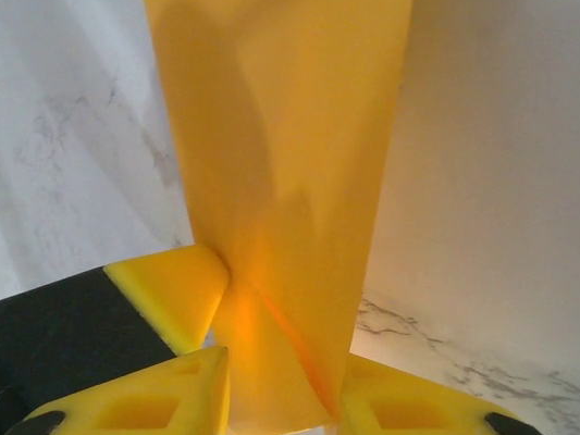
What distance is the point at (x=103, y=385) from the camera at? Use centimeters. 7.2 cm
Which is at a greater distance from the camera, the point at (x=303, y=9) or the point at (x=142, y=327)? the point at (x=142, y=327)
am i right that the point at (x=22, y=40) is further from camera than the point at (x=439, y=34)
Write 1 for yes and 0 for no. 1
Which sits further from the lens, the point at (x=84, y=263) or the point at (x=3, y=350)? the point at (x=84, y=263)
